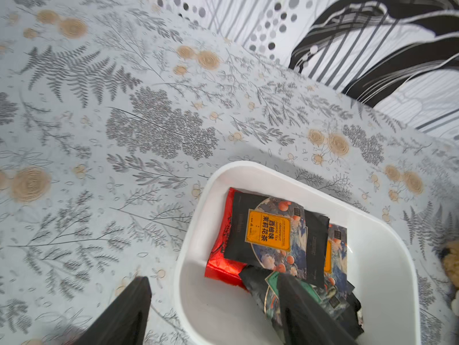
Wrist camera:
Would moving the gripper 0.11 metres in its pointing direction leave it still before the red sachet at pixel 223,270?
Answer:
nope
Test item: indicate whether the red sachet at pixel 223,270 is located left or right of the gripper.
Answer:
right
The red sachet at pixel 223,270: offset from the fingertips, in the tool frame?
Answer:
right 0.015 metres; down 0.102 metres; forward 0.088 metres
